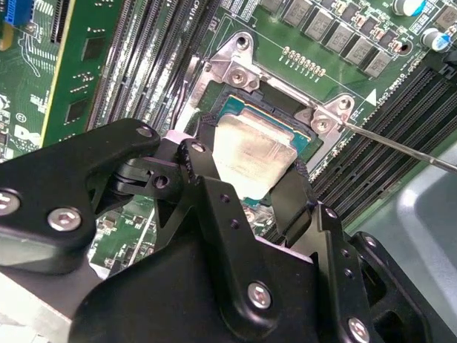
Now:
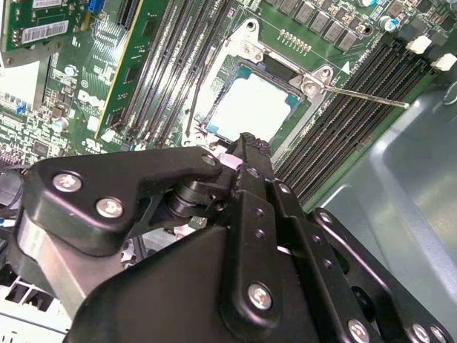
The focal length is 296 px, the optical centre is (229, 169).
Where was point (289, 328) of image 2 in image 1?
on the gripper
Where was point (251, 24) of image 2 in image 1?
[242, 40]
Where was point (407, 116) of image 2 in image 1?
[449, 157]
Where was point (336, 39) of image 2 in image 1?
[361, 61]
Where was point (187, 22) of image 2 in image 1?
[153, 37]
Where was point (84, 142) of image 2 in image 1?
hidden
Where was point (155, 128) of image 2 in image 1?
hidden
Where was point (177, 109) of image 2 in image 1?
hidden
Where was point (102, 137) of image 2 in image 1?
hidden
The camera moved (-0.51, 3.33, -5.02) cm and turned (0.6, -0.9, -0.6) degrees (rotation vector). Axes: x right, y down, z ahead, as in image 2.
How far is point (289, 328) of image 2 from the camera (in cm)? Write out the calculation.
In image 1: it moves with the camera, so can't triangulate
Depth by eye ≈ 6.6 cm
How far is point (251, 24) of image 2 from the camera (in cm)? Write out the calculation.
In image 1: (242, 40)
Lens distortion: small
Corrected for the turn = (242, 40) rotated by (-0.6, 0.9, 0.6) degrees = (248, 44)
Parallax in y = 44 − 24 = 20 px
Pixels from centre = 44 − 169 = -125 px
Depth = (focal length × move down − pixels from centre × move ahead) / parallax = (296 × 3.33 − (-125) × (-5.02)) / 20 = (985.68 − 627.5) / 20 = 358.18 / 20 = 17.9 cm
